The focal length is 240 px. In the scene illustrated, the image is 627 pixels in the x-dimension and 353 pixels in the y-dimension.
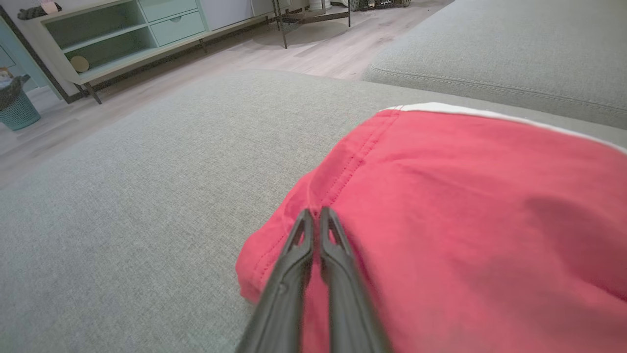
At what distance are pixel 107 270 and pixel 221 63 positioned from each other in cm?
201.1

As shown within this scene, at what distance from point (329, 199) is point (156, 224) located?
142mm

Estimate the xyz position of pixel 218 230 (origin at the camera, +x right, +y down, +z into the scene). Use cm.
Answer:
(-6.6, 2.3, 16.9)

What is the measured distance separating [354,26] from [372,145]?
250.1 cm

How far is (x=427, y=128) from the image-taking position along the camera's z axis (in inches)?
5.70

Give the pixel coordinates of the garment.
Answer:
(466, 206)

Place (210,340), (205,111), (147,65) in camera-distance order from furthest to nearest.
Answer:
(147,65) > (205,111) > (210,340)

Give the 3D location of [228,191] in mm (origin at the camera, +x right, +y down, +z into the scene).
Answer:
(-69, -4, 194)

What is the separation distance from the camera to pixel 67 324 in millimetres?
145

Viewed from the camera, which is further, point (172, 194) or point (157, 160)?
point (157, 160)

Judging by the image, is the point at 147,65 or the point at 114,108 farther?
the point at 147,65

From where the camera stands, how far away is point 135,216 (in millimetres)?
194

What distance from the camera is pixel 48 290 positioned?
16.6 centimetres

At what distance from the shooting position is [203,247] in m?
0.161

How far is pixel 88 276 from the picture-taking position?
6.49 inches

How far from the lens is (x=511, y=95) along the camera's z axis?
36.2 cm

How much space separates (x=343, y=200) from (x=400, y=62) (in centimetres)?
44.9

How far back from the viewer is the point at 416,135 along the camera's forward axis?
0.142 meters
